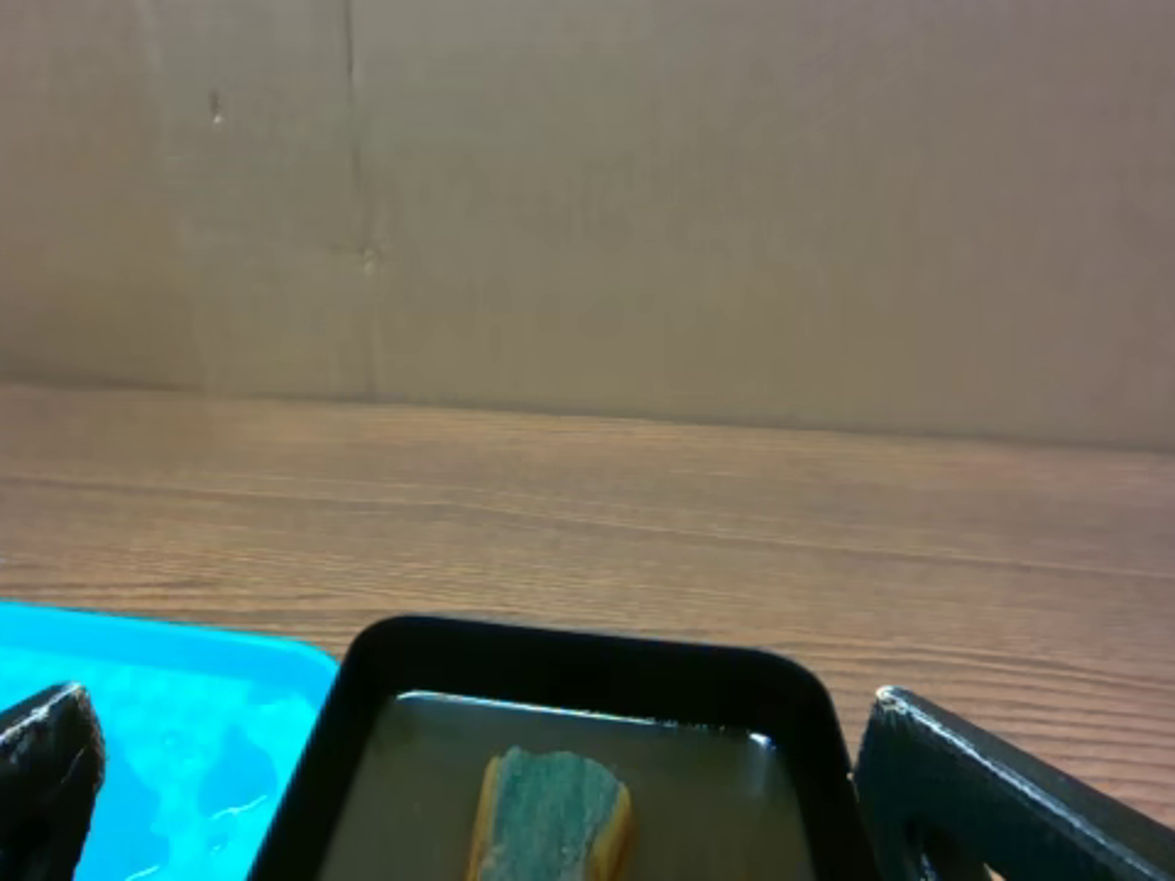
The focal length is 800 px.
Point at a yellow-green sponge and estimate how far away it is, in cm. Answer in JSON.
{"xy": [556, 823], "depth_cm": 26.8}
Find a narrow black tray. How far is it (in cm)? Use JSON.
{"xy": [556, 657], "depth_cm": 33.2}
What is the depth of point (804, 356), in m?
0.585
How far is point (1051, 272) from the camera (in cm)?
53.3
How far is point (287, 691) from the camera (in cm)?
35.3
